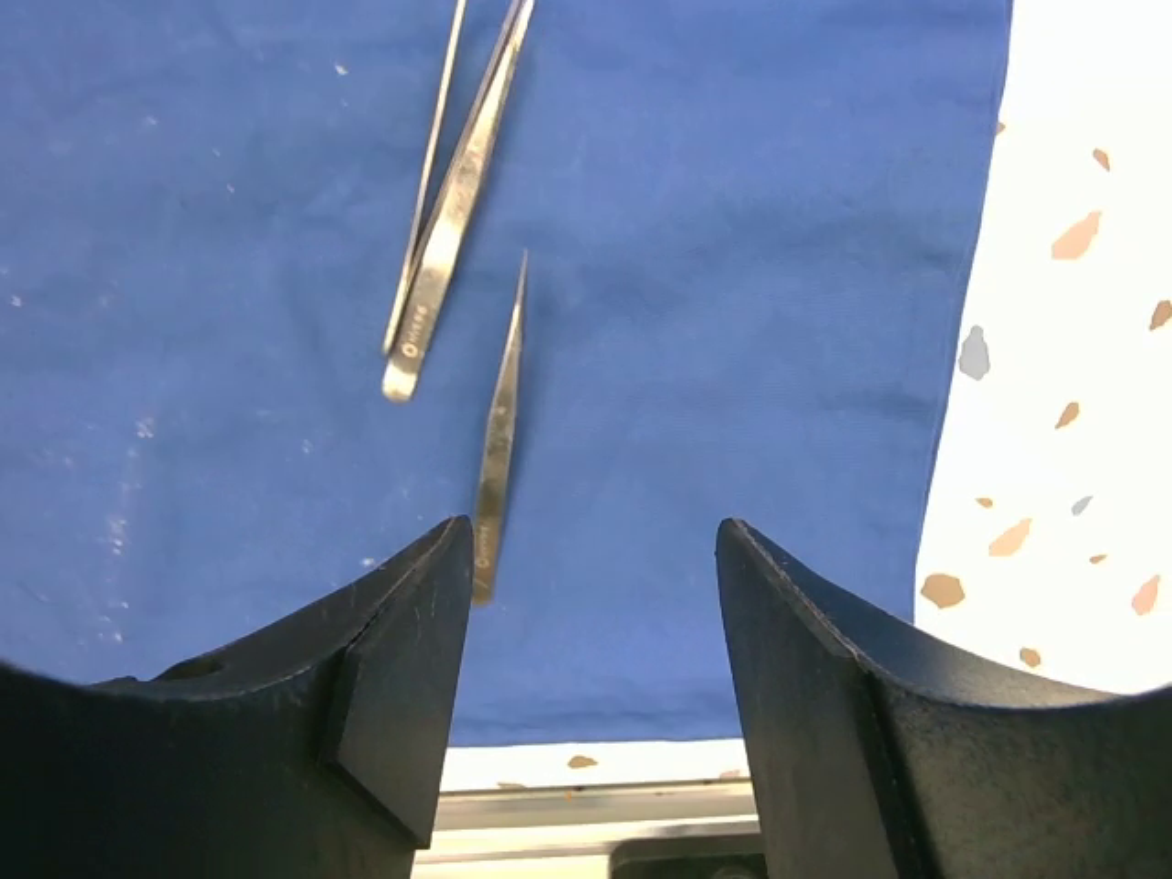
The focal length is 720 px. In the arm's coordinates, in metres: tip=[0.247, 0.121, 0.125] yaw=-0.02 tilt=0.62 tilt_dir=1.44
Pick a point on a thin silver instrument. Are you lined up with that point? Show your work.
Thin silver instrument: at (502, 416)
Spot straight below the gripper: (573, 421)
Error right in the picture ≈ -0.025 m
Error up in the picture ≈ 0.002 m
Picture right, in the arm's axes = (cos(yaw), sin(yaw)) = (cos(-0.02), sin(-0.02)) = (1.000, -0.020)
Picture up, in the arm's axes = (-sin(yaw), cos(yaw)) = (0.020, 1.000)
Move = error right * picture right + error up * picture up = -0.025 * (1.000, -0.020) + 0.002 * (0.020, 1.000) = (-0.025, 0.003) m
Goal = tip + move = (0.247, 0.121) + (-0.025, 0.003) = (0.222, 0.124) m
Distance to move = sqrt((-0.025)^2 + 0.003^2) = 0.025 m
Lined up (within 0.02 m)? 0.025 >= 0.02, so no
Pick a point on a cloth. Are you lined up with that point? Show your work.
Cloth: at (738, 187)
Spot straight below the gripper: (573, 421)
Error right in the picture ≈ 0.053 m
Error up in the picture ≈ 0.078 m
Picture right, in the arm's axes = (cos(yaw), sin(yaw)) = (cos(-0.02), sin(-0.02)) = (1.000, -0.020)
Picture up, in the arm's axes = (-sin(yaw), cos(yaw)) = (0.020, 1.000)
Move = error right * picture right + error up * picture up = 0.053 * (1.000, -0.020) + 0.078 * (0.020, 1.000) = (0.055, 0.077) m
Goal = tip + move = (0.247, 0.121) + (0.055, 0.077) = (0.302, 0.198) m
Distance to move = sqrt(0.055^2 + 0.077^2) = 0.095 m
Lined up (within 0.02 m)? 0.095 >= 0.02, so no
